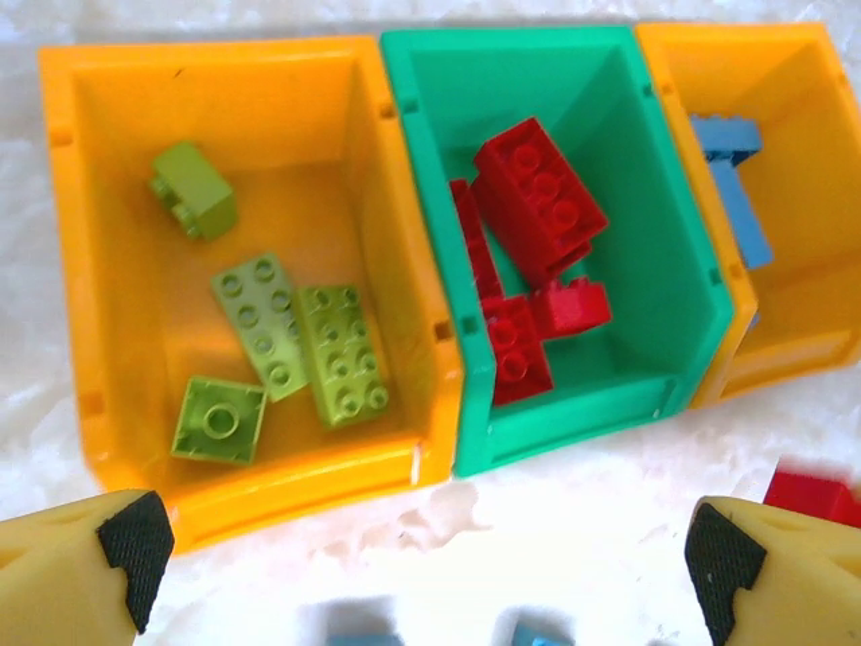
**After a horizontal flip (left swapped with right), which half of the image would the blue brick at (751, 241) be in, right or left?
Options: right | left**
left

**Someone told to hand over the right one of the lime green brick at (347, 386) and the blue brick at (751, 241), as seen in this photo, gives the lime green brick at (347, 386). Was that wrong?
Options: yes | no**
yes

